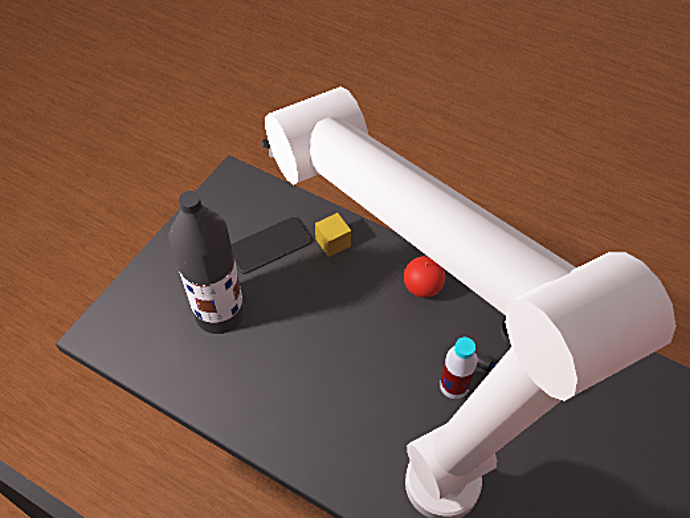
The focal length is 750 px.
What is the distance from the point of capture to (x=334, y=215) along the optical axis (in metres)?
1.377

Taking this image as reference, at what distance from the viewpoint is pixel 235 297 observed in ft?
4.047

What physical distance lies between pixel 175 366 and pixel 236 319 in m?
0.128

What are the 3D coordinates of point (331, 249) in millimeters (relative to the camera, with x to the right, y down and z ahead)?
(-24, -17, 1368)

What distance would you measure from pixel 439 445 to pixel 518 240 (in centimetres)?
42.8

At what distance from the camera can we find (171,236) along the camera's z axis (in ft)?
3.635

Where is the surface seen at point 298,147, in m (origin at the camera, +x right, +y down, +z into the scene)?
(-0.051, -0.123, 0.827)

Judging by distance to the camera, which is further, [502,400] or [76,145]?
[76,145]

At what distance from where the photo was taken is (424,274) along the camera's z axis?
128.1 centimetres

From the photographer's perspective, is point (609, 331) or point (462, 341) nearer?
point (609, 331)

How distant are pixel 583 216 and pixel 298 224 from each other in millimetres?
1473

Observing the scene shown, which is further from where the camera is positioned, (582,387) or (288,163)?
(288,163)

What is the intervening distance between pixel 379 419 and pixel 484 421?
1.434 ft

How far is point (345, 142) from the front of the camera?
0.793 m

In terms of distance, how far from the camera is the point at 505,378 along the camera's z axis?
0.688 m

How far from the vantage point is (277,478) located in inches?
45.19

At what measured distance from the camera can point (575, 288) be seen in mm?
558
